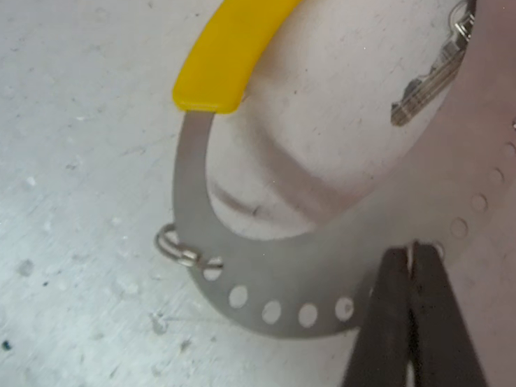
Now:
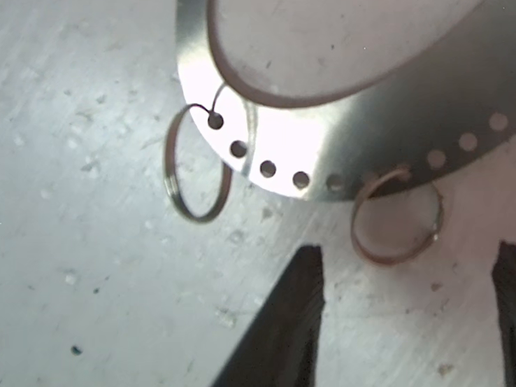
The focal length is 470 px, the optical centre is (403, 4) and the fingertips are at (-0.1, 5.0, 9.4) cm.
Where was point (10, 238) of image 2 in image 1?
out of view
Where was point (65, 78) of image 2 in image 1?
[76, 87]
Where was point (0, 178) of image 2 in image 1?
out of view
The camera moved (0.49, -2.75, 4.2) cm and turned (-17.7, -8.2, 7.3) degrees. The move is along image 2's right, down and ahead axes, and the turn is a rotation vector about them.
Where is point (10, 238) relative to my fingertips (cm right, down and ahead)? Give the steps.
Match in image 1: out of view, so can't triangulate
Depth ≈ 11.2 cm
Right of the camera ≈ -9.4 cm
Down from the camera ≈ 5.2 cm
From the fingertips = (right, down, depth) - fingertips = (-9.4, 5.2, 11.2) - (-0.1, 5.0, 9.4) = (-9.3, 0.2, 1.8) cm
Would the fingertips close on that exact spot? no
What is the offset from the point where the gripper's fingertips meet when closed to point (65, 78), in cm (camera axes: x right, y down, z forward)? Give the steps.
Match in image 1: (76, 87)
Lens distortion: small
With the camera's turn undone = (76, 87) rotated by (17.7, 8.2, -7.3) degrees = (175, -27)
Shift in x = 175 - 65 = 110 px
Pixels from centre = 175 - 403 = -228 px
Depth = (focal length * move right - pixels from centre * move ahead) / shift = (470 * 0.49 - (-228) * 4.2) / 110 = (230.3 - (-957.6)) / 110 = 1187.9 / 110 = 10.8 cm
Right of the camera = (x - centre x) * depth / focal length = (65 - 403) * 10.8 / 470 = -7.8 cm
Down from the camera = (y - centre y) * depth / focal length = (78 - 4) * 10.8 / 470 = 1.7 cm
From the fingertips = (right, down, depth) - fingertips = (-7.8, 1.7, 10.8) - (-0.1, 5.0, 9.4) = (-7.7, -3.3, 1.4) cm
Would the fingertips close on that exact spot? no
